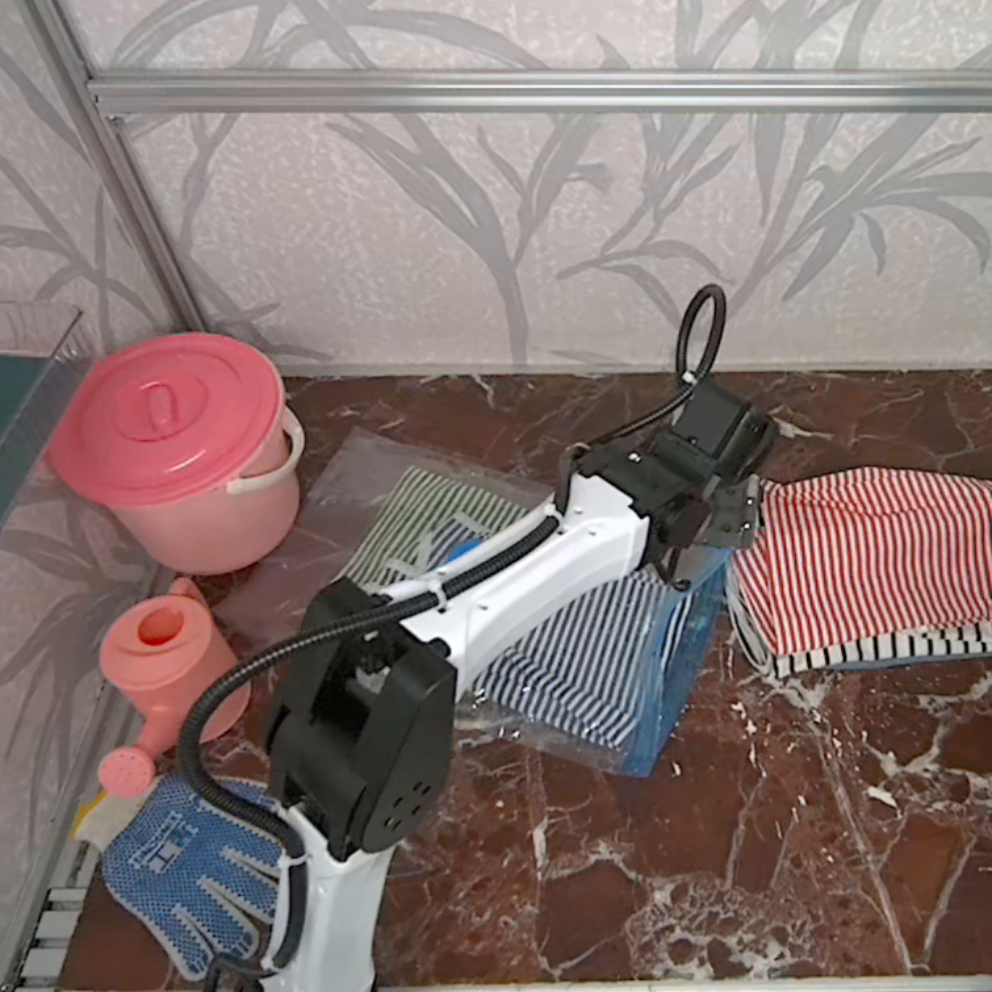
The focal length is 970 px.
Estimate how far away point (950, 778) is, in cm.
90.1
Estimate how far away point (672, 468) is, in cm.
69.0
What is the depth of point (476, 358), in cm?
126.3
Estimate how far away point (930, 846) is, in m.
0.862
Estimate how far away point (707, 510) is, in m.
0.684
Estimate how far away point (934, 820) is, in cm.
87.4
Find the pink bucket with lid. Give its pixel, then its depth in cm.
(192, 448), 91.0 cm
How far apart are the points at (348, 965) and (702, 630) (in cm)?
47.6
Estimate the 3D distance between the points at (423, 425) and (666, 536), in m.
0.604
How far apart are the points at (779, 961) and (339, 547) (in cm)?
60.7
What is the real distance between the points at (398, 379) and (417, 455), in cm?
13.0
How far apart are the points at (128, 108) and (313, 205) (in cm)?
19.7
